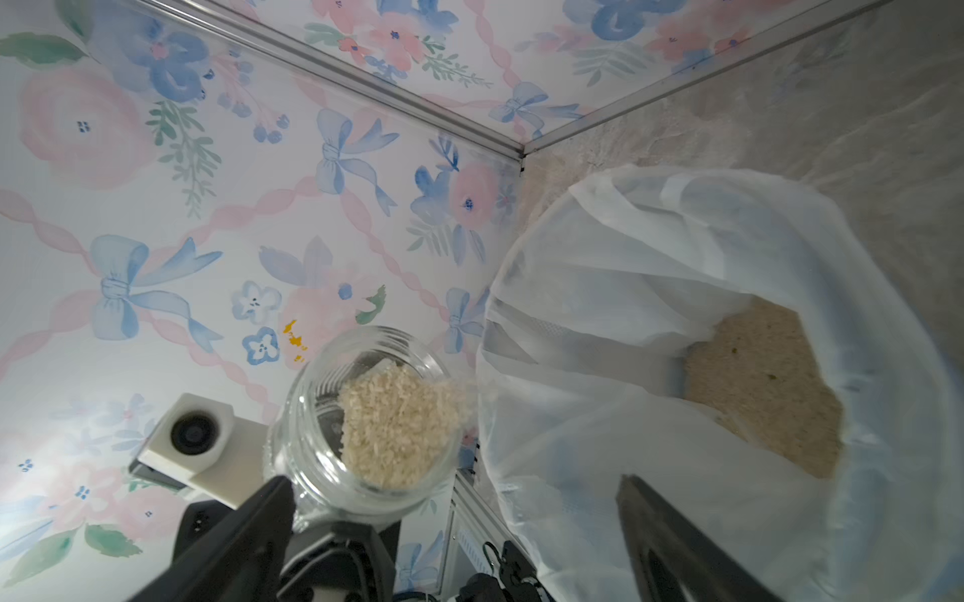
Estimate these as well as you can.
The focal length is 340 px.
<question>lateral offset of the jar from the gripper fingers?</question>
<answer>left: 0.041 metres</answer>
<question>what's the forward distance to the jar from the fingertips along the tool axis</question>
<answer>0.077 metres</answer>
